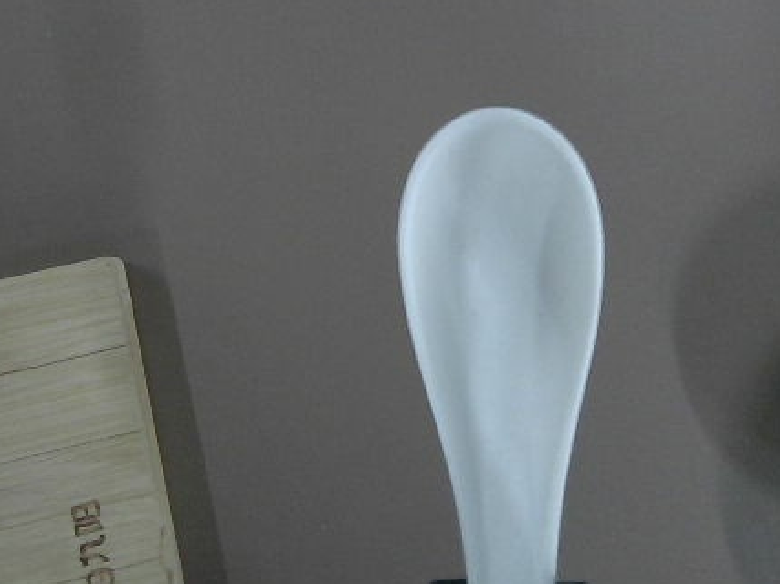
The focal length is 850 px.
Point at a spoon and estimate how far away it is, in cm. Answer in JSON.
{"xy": [497, 214], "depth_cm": 18.1}
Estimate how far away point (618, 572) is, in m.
0.33
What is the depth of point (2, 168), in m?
0.33
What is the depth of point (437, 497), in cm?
32.4
